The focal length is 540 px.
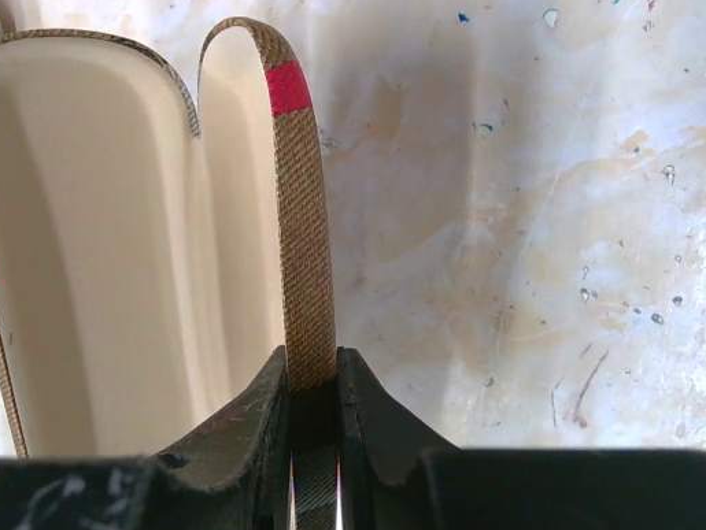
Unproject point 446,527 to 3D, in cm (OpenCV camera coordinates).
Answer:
(0.6, 1.7, 3.4)

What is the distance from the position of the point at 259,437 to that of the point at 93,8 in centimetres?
22.0

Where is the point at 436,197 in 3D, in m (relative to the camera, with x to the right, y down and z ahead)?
(0.028, -0.022, 0.182)

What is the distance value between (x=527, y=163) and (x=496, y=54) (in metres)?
0.035

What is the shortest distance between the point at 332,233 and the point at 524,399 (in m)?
0.088

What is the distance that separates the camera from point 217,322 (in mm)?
174

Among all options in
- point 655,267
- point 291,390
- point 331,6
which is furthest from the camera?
point 331,6

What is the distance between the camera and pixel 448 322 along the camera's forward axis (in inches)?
7.34

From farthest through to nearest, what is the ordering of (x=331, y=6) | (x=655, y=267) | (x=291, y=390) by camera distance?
(x=331, y=6), (x=655, y=267), (x=291, y=390)

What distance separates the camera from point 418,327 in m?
0.191

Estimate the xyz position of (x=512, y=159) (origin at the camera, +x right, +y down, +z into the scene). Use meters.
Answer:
(0.050, -0.033, 0.171)

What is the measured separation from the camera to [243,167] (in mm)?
155

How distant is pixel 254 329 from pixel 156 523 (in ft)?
0.439

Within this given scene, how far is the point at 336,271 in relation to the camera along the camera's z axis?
0.658ft

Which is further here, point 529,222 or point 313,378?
point 529,222

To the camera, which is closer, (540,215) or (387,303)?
(540,215)

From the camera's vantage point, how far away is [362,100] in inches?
7.36

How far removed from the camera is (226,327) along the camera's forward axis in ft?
0.566

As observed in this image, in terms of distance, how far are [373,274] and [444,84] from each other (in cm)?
6.8

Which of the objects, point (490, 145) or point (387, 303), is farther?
point (387, 303)

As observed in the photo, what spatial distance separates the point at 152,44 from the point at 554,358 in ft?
0.637

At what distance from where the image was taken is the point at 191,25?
209mm

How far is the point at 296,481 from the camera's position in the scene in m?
0.120
